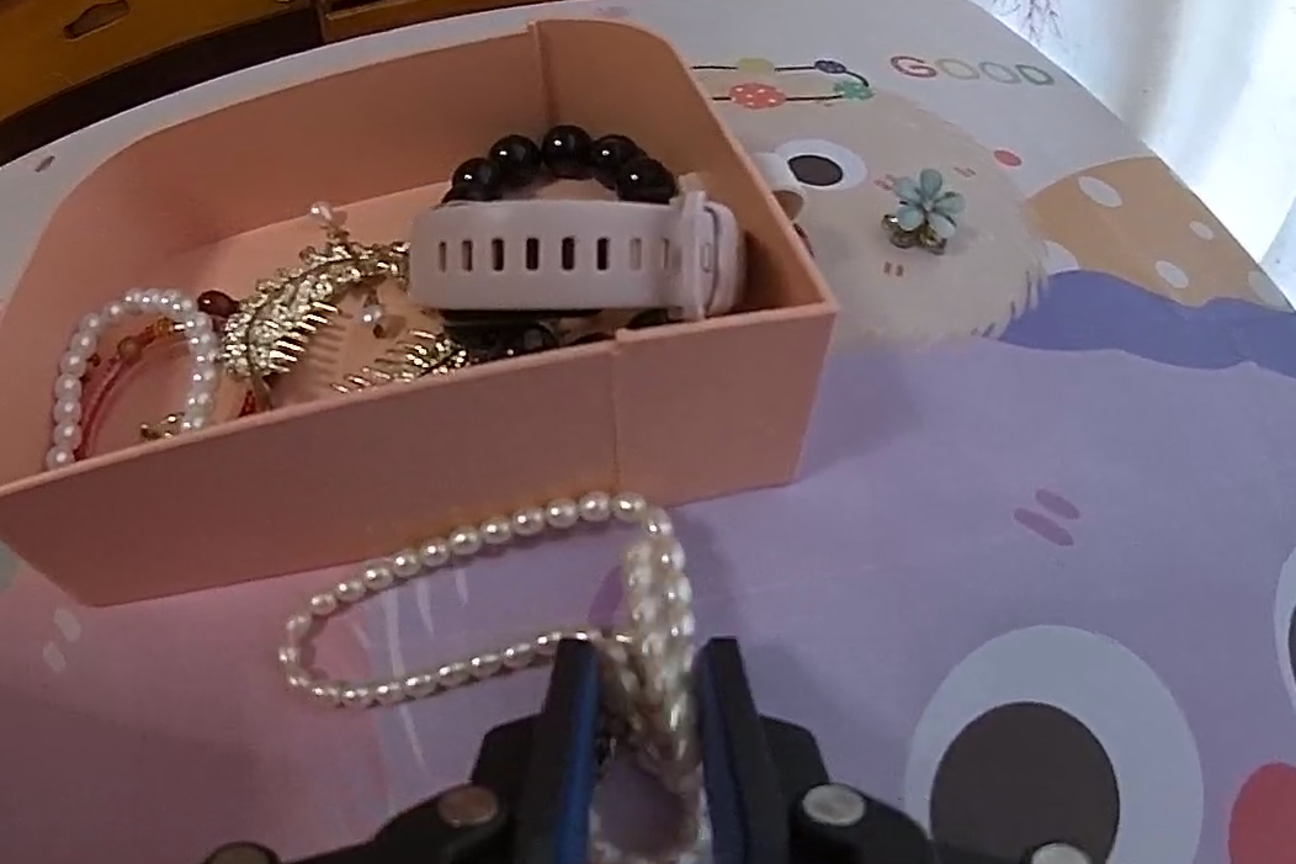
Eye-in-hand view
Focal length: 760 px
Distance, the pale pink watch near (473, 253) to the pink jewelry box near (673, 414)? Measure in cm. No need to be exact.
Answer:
~4cm
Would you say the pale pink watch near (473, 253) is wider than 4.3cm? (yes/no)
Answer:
No
